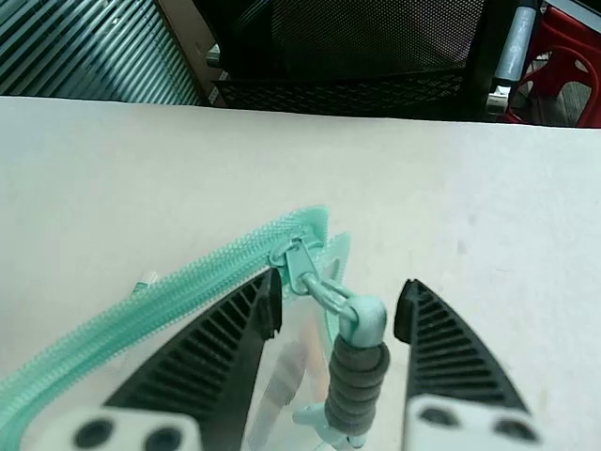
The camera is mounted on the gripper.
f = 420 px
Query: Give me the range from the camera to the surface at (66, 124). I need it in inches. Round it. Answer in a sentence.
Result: Measured from the camera, the surface at (66, 124) is 17 in away.
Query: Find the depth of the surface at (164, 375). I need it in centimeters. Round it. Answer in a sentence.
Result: The z-distance from the camera to the surface at (164, 375) is 9 cm.
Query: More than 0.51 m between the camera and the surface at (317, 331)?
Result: no
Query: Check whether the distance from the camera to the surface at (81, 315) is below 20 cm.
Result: no
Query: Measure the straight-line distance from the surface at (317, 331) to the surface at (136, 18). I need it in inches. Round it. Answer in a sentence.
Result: Taking depth into account, the surface at (317, 331) and the surface at (136, 18) are 41 in apart.
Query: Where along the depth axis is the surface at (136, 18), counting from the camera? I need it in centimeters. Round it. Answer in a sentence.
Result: Looking through the camera, the surface at (136, 18) is about 105 cm away.
